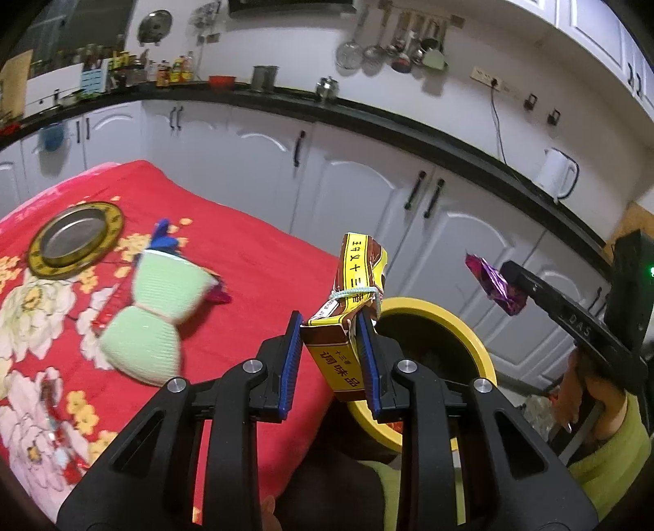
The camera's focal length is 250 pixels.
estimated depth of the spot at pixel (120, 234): 10.9 inches
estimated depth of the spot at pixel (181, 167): 42.5 inches
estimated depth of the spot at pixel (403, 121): 41.1 inches
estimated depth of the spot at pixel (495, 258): 25.5 inches
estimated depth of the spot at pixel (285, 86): 46.7 inches
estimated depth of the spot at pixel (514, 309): 7.3 inches
